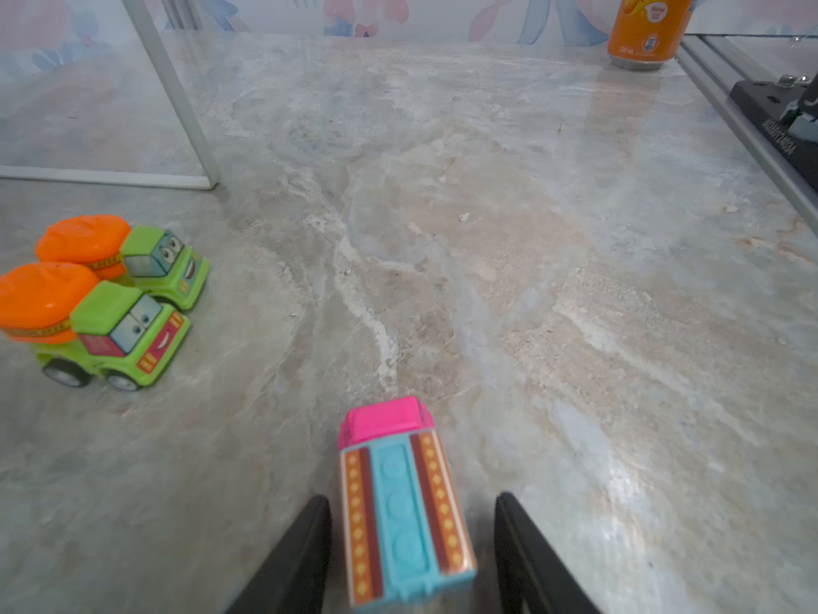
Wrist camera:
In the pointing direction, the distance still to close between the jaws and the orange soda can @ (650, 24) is 0.287 metres.
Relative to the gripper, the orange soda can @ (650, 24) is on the right.
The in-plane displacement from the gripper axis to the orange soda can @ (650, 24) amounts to 0.200 metres right and 0.159 metres up.
